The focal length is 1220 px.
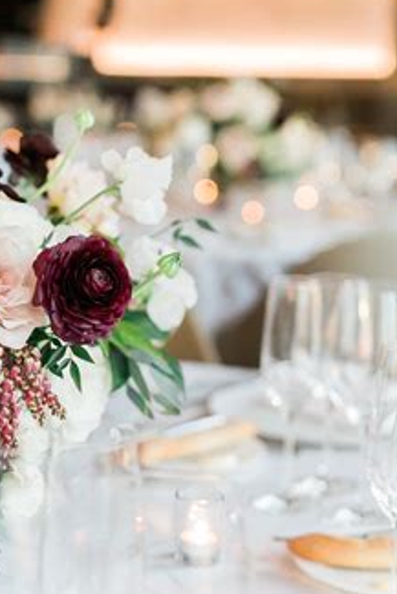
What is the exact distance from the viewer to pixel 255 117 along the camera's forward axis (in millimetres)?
4321

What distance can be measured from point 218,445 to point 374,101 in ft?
25.3

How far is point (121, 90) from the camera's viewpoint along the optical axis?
8354 millimetres

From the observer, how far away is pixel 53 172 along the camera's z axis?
3.57ft

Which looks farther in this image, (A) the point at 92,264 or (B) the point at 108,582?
(A) the point at 92,264

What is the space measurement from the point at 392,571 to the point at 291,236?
2.66 meters

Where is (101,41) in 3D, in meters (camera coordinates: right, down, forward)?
(-0.77, -2.02, 9.76)

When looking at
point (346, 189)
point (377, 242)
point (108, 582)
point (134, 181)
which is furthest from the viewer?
point (346, 189)

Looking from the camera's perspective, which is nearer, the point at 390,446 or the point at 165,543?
the point at 165,543

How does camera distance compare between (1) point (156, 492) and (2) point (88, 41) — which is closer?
(1) point (156, 492)

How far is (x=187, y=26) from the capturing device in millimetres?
9861

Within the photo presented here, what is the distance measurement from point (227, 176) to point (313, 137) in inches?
21.0

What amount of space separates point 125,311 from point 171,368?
14 cm

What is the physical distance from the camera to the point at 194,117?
4.30 metres

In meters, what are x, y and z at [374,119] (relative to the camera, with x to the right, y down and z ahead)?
(1.24, -1.26, 8.84)

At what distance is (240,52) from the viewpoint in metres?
9.84

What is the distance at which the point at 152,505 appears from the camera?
2.44 feet

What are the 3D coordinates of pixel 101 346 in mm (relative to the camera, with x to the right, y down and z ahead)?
(-82, 42, 1028)

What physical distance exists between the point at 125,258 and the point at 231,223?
2.81m

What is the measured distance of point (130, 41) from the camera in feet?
33.1

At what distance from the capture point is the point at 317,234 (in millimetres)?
3798

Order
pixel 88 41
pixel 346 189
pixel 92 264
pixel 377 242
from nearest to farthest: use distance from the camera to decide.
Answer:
pixel 92 264 < pixel 377 242 < pixel 346 189 < pixel 88 41

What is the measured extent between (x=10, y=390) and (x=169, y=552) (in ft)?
0.78
